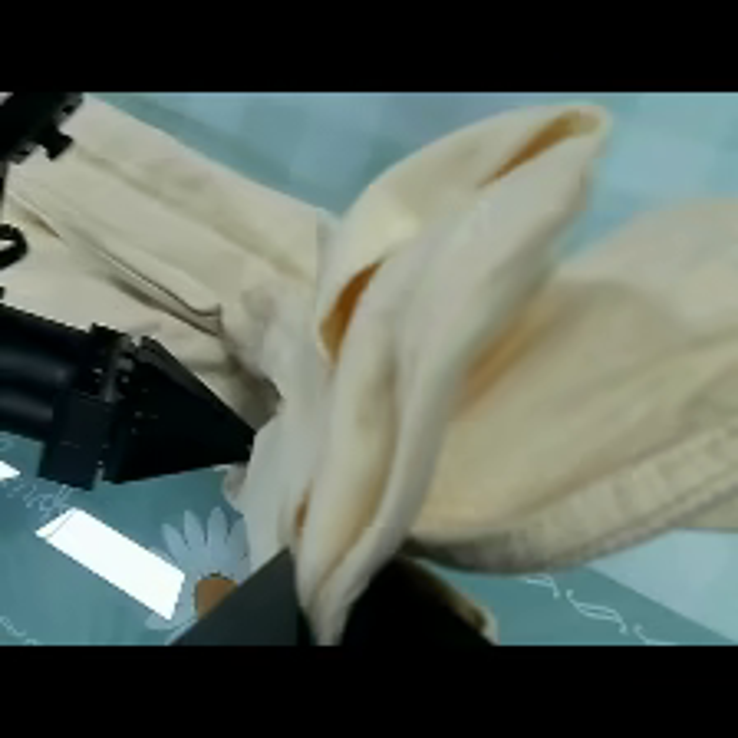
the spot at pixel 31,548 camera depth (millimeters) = 558
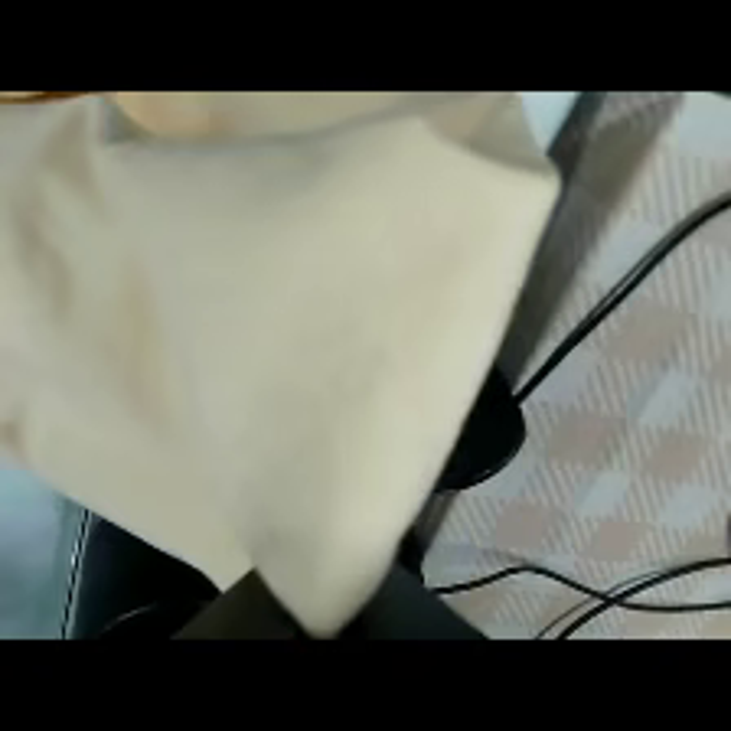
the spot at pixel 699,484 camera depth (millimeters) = 505
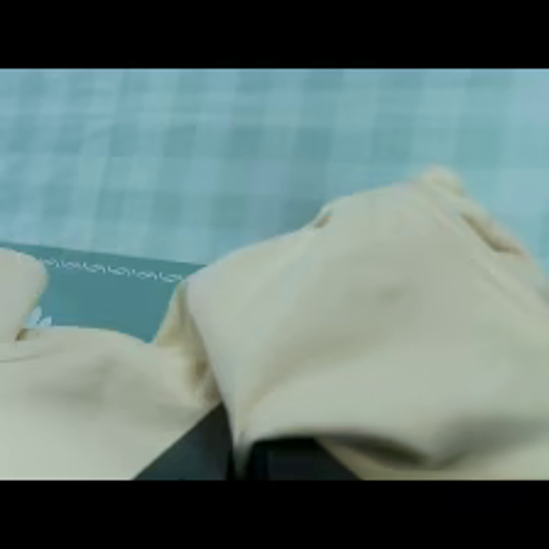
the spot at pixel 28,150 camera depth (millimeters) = 728
